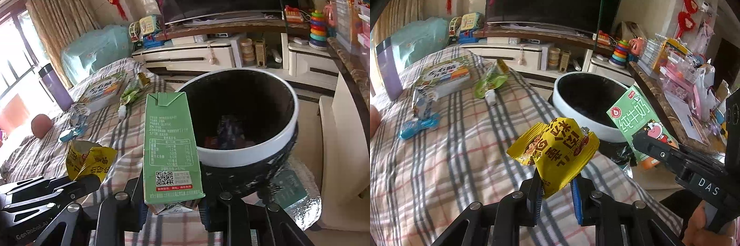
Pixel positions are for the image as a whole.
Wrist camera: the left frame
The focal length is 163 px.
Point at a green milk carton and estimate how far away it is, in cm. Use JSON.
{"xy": [172, 143], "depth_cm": 9.9}
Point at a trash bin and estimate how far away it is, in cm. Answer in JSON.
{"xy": [245, 153], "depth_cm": 14.9}
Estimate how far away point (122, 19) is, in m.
1.68
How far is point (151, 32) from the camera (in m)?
1.43
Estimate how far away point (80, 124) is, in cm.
36.8
